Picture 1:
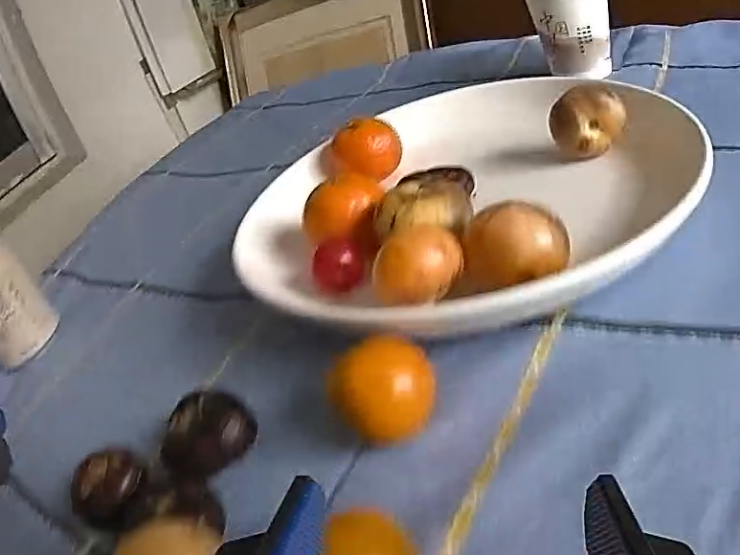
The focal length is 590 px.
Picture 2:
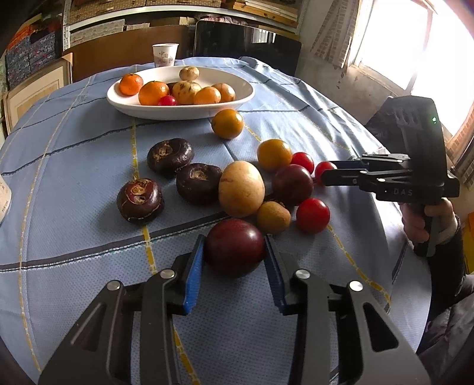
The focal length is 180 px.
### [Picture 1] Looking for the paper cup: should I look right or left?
right

